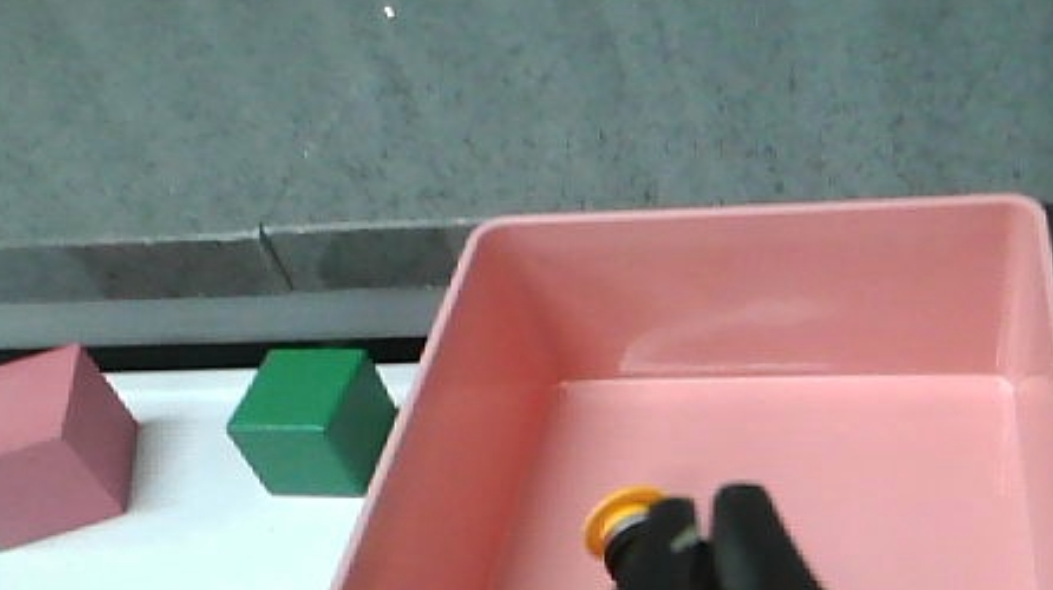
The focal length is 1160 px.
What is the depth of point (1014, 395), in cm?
51.8
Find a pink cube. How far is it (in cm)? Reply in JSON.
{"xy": [43, 433], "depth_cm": 51.1}
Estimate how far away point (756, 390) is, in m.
0.544
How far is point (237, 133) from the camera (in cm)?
60.1
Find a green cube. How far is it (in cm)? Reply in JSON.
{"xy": [312, 421], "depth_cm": 50.8}
